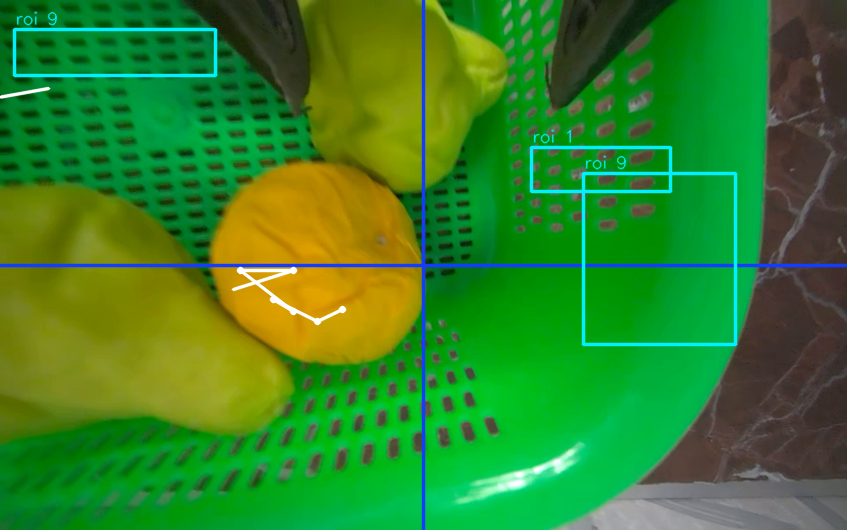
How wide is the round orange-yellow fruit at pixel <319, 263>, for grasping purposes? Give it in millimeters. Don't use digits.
Sixty-eight millimetres.
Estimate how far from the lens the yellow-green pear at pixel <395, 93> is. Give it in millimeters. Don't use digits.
Eighty-five millimetres.
